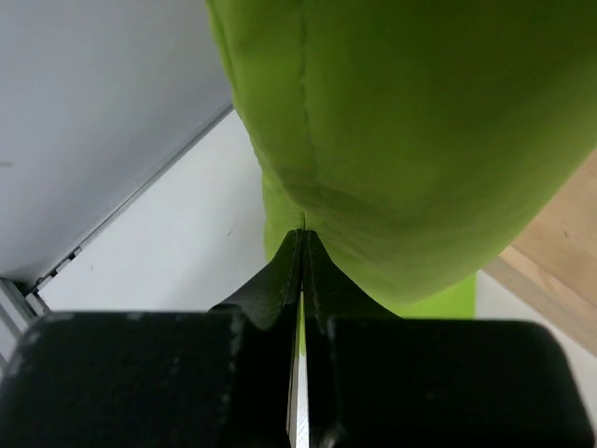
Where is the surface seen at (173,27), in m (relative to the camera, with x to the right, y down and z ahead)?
(-0.144, -0.192, 0.375)

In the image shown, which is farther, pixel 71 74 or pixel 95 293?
pixel 95 293

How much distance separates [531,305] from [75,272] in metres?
0.53

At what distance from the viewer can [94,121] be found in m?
0.37

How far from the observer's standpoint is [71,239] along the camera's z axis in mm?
442

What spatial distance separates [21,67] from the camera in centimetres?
29.5

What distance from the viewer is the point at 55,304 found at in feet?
1.40

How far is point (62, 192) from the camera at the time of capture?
15.35 inches

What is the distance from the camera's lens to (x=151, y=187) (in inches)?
18.88

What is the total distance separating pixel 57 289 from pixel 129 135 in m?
0.21

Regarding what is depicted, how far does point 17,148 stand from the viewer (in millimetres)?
327

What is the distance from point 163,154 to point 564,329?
49.3cm

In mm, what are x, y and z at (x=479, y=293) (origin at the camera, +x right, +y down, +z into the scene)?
(185, 90, 388)

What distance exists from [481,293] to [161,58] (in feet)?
1.41

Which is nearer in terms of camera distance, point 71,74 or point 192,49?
point 71,74

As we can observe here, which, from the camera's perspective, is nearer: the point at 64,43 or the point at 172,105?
the point at 64,43

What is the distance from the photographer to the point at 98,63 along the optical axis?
33.9cm
